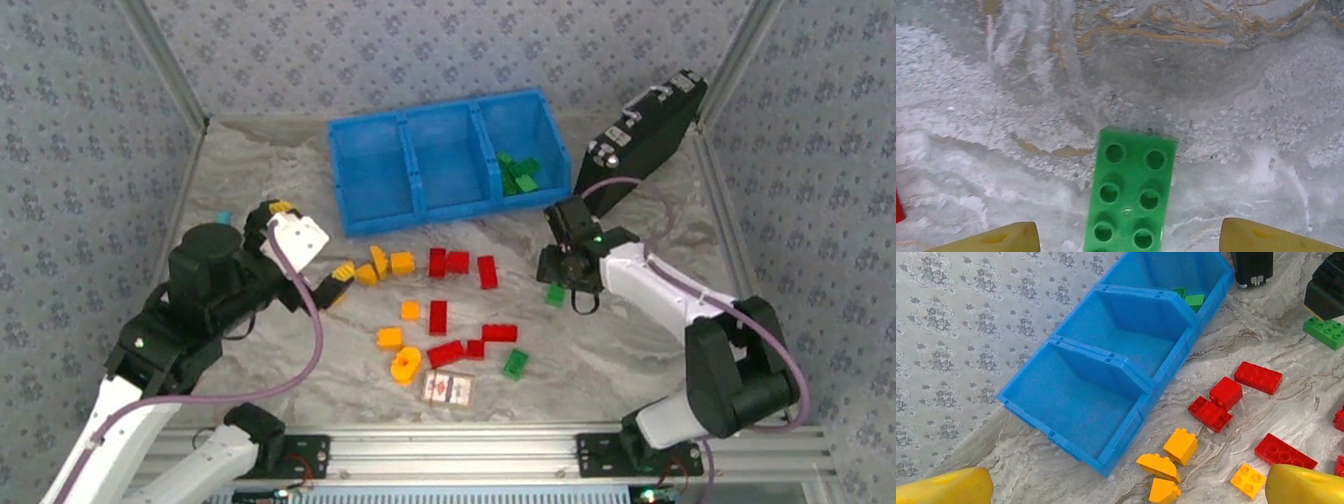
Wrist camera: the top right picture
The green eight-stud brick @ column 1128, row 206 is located 0.038 m from the end effector's fingertips.
